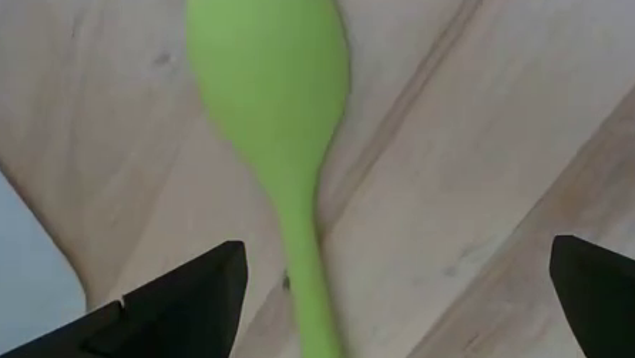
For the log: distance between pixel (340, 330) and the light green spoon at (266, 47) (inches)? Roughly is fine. 4 in
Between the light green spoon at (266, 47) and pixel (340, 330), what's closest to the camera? the light green spoon at (266, 47)
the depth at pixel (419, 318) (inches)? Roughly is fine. 6 in
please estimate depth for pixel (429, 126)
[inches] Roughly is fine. 5 in
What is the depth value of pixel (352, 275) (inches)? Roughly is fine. 6 in
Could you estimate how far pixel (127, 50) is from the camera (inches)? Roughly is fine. 5 in
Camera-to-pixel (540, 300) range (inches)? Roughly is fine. 5 in
